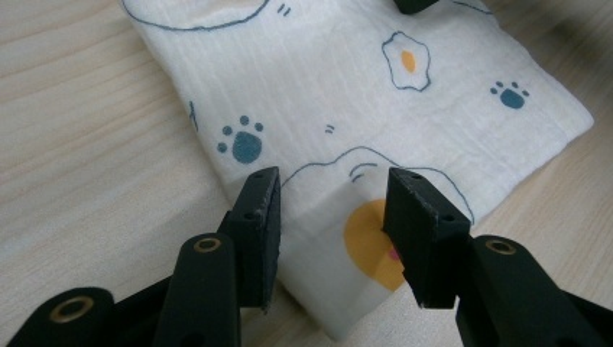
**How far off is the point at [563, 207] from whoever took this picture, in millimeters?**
140 millimeters.

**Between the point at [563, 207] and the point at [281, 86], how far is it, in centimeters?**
13.6 centimeters.

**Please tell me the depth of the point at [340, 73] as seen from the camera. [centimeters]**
11.4 centimeters.

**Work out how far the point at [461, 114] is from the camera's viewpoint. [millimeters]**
122 millimeters.

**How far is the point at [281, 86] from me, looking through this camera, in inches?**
4.2 inches.

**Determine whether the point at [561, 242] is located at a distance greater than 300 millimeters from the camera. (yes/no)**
No.

